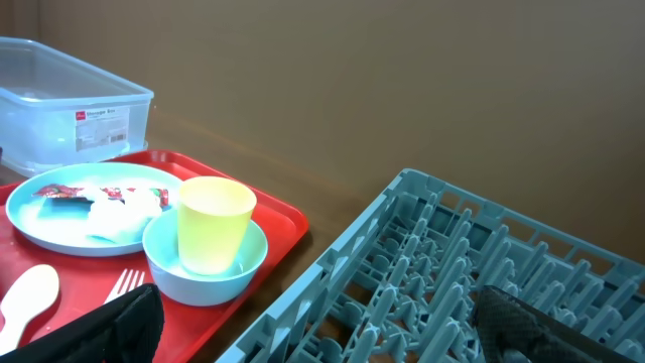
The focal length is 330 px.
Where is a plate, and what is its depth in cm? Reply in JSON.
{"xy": [50, 220], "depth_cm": 34.7}
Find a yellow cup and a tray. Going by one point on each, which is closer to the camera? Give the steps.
Yellow cup: at (218, 201), depth ~ 34.0 cm
Tray: at (88, 275), depth ~ 30.0 cm
Depths: 30.0 < 34.0
Answer: tray
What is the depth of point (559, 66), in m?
0.471
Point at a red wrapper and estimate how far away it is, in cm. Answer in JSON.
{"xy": [56, 191], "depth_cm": 37.8}
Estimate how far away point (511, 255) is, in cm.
48.0
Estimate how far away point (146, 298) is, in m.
0.086
